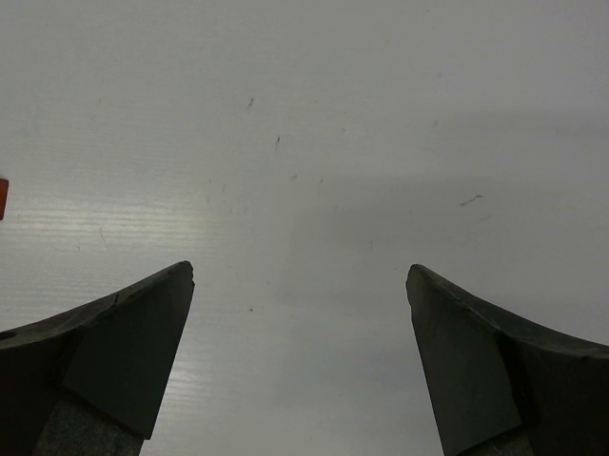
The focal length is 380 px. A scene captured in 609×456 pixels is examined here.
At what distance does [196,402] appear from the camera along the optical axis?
0.25 meters

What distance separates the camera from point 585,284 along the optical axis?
10.81 inches

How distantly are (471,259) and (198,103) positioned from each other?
23.2 cm

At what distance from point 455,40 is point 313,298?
229 millimetres

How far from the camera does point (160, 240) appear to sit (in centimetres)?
26.3

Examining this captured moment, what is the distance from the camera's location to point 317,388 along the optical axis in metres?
0.26

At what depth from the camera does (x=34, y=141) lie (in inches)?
10.51

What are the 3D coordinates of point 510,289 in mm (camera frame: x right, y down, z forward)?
(145, 46, 271)

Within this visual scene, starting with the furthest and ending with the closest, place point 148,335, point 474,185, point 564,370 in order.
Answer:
point 474,185 → point 148,335 → point 564,370

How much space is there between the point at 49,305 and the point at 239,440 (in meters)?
0.16

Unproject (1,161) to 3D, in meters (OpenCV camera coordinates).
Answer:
(-0.222, -0.046, 0.264)

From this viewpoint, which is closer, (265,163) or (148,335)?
(148,335)

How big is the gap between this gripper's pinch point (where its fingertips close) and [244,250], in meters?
0.12

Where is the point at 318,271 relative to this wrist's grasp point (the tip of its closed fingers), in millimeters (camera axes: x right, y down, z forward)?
(10, 14, 117)

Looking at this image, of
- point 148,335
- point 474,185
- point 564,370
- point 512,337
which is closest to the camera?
point 564,370

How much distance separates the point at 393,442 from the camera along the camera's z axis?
0.26 meters

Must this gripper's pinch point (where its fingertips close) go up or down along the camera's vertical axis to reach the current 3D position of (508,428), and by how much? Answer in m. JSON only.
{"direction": "down", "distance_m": 0.021}

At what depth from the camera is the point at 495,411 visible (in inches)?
3.04

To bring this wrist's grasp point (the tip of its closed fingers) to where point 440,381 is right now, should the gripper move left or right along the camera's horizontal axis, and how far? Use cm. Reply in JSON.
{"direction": "right", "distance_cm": 4.3}

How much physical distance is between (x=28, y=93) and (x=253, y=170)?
0.573 feet

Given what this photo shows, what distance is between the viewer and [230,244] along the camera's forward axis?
265mm

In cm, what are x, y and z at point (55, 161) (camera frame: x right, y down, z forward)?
(-18.4, -4.6, 26.6)

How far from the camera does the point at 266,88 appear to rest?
280 mm

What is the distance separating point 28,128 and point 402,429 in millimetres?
342

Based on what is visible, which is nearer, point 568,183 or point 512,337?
point 512,337
